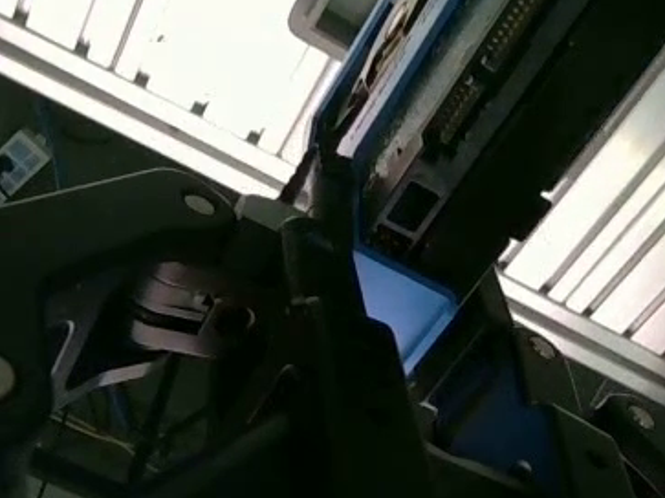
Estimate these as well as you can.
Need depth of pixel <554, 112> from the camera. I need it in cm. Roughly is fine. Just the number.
11

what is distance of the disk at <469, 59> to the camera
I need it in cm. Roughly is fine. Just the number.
12

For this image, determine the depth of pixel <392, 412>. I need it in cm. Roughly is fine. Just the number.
8

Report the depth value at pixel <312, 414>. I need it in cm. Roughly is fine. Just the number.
8

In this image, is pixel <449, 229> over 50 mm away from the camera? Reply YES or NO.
YES.

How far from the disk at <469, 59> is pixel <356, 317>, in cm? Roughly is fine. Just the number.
5

